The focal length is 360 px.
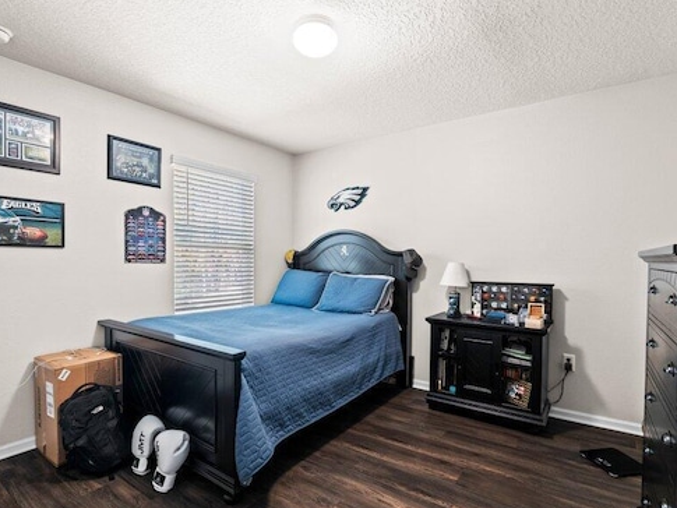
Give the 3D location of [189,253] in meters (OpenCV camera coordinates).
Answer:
(-1.35, 0.00, 3.27)

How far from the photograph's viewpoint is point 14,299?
7.39 ft

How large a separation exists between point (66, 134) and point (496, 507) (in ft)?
11.3

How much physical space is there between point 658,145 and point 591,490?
2.23 metres

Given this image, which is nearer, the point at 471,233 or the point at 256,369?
the point at 256,369

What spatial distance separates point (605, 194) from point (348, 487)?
2.63m

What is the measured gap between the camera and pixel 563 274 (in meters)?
2.73

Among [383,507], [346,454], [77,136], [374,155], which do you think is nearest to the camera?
[383,507]

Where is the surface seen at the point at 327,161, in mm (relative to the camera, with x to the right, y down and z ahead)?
(-123, -1043, 4101)

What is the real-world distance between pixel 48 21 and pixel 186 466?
2.48 m

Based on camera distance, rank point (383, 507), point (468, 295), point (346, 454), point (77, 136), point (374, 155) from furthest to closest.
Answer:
point (374, 155)
point (468, 295)
point (77, 136)
point (346, 454)
point (383, 507)

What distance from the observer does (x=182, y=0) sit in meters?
1.78

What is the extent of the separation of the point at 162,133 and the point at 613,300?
148 inches

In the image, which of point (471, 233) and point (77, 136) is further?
point (471, 233)

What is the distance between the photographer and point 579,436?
2408 mm

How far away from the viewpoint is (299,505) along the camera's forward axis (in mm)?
1696

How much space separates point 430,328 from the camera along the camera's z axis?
3015 mm

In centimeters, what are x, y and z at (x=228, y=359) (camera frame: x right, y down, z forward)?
(-53, 51, 170)

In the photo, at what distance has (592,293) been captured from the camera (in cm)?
262

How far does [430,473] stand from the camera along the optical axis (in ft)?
6.43

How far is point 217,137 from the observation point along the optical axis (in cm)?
352

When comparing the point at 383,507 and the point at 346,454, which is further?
the point at 346,454

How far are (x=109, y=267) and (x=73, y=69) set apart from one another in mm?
1336
